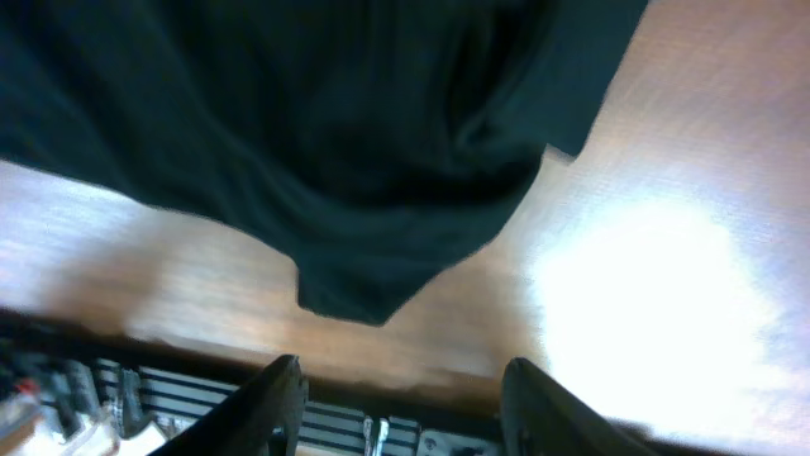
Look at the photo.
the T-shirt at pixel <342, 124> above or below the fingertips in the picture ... above
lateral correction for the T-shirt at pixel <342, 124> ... left
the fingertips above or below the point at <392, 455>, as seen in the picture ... above
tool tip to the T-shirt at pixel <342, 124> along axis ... 18.4 centimetres
